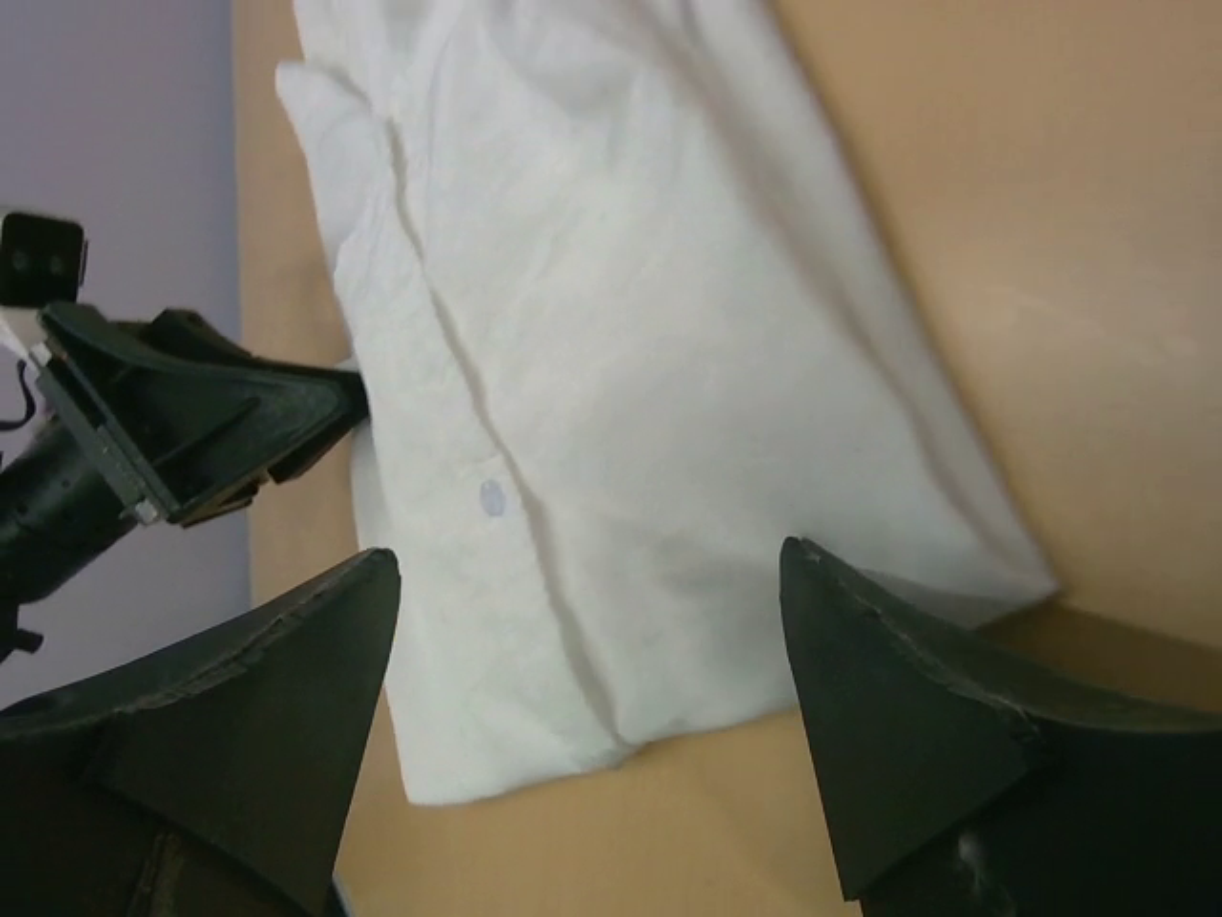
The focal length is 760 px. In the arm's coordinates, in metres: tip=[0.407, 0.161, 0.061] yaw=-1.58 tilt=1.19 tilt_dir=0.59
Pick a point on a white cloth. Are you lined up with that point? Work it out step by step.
White cloth: pixel (646, 362)
Where the gripper would land, going straight down: (703, 550)
Error right in the picture ≈ -0.014 m
Error up in the picture ≈ 0.043 m
Picture right, in the arm's axes = (cos(yaw), sin(yaw)) = (cos(-1.58), sin(-1.58)) = (-0.009, -1.000)
Picture up, in the arm's axes = (-sin(yaw), cos(yaw)) = (1.000, -0.009)
Move = error right × picture right + error up × picture up = -0.014 × (-0.009, -1.000) + 0.043 × (1.000, -0.009) = (0.043, 0.014) m
New position = tip + move = (0.407, 0.161) + (0.043, 0.014) = (0.450, 0.175) m
Distance to move = √(0.043² + 0.014²) = 0.045 m
Lined up (within 0.02 m)? 0.045 ≥ 0.02, so no
